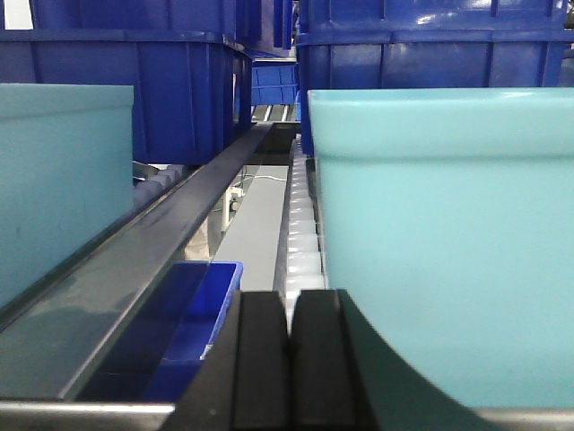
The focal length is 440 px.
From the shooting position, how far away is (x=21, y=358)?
19.7 cm

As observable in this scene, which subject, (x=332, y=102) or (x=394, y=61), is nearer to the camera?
(x=332, y=102)

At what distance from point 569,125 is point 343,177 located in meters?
0.07

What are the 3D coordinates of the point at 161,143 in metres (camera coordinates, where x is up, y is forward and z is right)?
(0.078, 0.604, -0.169)

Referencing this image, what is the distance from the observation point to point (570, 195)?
174 millimetres

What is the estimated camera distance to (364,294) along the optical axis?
0.20 metres

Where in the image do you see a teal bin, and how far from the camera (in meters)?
(439, 243), 0.178 meters

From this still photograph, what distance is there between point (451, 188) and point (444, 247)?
0.03 m

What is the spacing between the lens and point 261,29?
0.85m

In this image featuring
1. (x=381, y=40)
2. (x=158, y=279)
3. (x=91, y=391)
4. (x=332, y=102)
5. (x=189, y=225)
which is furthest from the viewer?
(x=381, y=40)

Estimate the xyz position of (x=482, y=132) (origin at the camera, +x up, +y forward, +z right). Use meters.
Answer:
(0.021, 0.140, 0.061)

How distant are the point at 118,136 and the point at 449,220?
28.4cm

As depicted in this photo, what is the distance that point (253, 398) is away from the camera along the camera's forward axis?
0.07m

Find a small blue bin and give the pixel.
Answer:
(193, 324)

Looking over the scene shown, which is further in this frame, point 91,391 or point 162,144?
point 162,144

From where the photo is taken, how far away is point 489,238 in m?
0.18

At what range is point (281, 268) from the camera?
32.2cm

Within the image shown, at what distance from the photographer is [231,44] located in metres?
0.60

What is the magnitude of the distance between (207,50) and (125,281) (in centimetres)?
38.0
